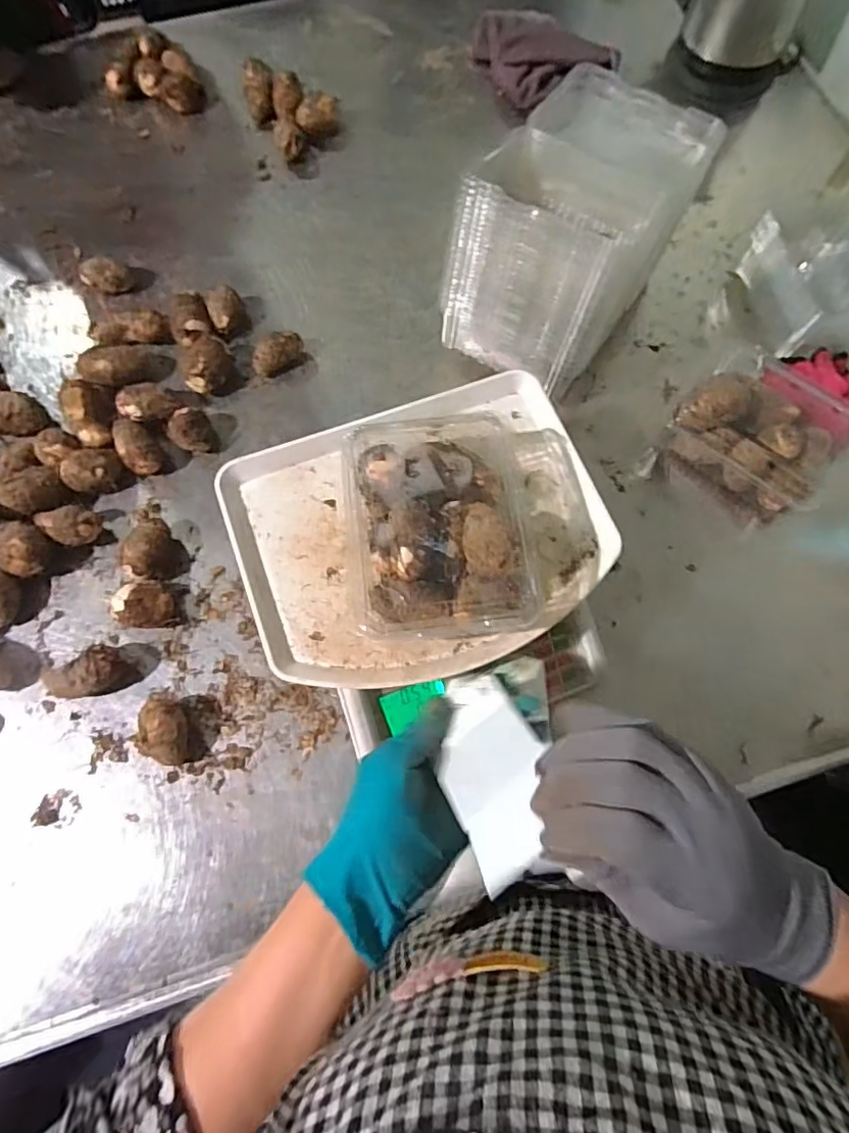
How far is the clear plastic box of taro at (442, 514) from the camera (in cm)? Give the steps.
Endpoints: (442, 418), (442, 637)
True size: about 16.6 cm
Size in the image = 637 - 418 = 219 px
Focal length: about 570 px
Distance from the camera = focal length * true size / size in the image = 570 * 16.6 / 219 = 43.2 cm
